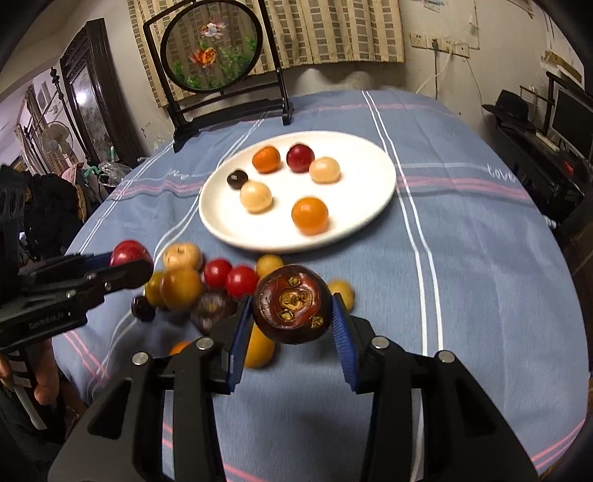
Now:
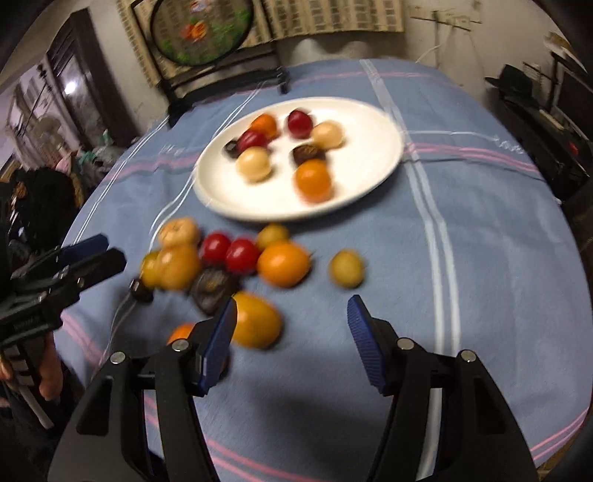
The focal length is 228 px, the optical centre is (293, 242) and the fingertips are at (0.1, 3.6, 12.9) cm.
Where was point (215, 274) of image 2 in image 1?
[215, 297]
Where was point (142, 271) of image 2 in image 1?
[145, 290]
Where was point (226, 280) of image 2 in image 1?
[225, 304]
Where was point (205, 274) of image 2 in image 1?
[205, 297]
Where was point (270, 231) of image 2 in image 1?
[268, 260]
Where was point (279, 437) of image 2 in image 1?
[269, 448]
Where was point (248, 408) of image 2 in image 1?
[241, 421]
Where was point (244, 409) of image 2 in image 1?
[237, 422]
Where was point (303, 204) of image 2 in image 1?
[300, 236]
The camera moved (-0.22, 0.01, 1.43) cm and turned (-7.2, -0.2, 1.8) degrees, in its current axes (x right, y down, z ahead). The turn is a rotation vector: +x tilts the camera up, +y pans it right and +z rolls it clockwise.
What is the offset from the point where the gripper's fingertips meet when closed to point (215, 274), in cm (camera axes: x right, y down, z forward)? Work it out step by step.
In image 1: (215, 297)
Lens distortion: small
Without the rotation = (215, 297) rotated by (7.2, 0.2, -1.8) degrees = (219, 270)
Shift in x = 219 - 215 = 4 px, too small to triangulate
Depth ≈ 18.1 cm
Right of the camera ≈ -6.5 cm
Down from the camera ≈ 2.6 cm
Offset = (right, down, depth) - fingertips = (-6.5, 2.6, 18.1) - (0.1, 3.6, 12.9) = (-6.6, -1.0, 5.2) cm
Between the fingers? no
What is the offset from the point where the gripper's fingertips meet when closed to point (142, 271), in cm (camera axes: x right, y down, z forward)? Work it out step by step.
In image 1: (145, 290)
Lens distortion: too large to triangulate
Depth ≈ 19.1 cm
Right of the camera ≈ -15.1 cm
Down from the camera ≈ 2.9 cm
Offset = (right, down, depth) - fingertips = (-15.1, 2.9, 19.1) - (0.1, 3.6, 12.9) = (-15.2, -0.7, 6.2) cm
Between the fingers? no
